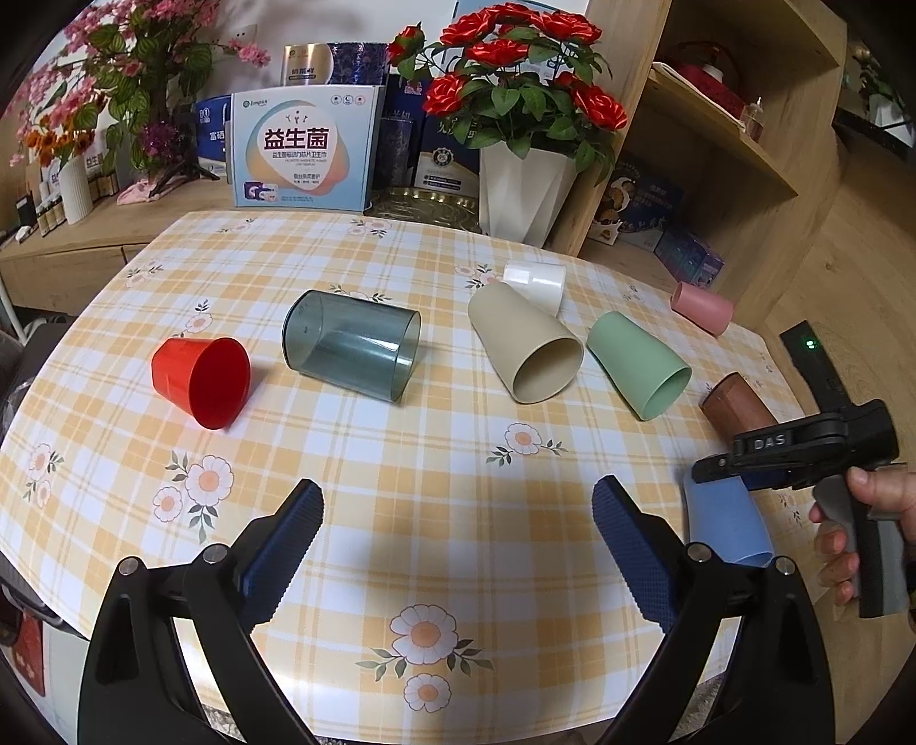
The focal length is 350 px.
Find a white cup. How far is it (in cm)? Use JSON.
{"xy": [542, 283], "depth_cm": 35.5}
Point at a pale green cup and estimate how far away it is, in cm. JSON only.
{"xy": [650, 376], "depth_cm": 28.3}
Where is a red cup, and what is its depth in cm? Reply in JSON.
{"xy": [205, 376], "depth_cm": 19.5}
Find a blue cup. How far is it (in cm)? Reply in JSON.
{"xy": [723, 516], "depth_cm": 20.1}
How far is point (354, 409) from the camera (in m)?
0.261
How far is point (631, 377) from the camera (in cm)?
30.3
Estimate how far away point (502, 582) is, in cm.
19.6
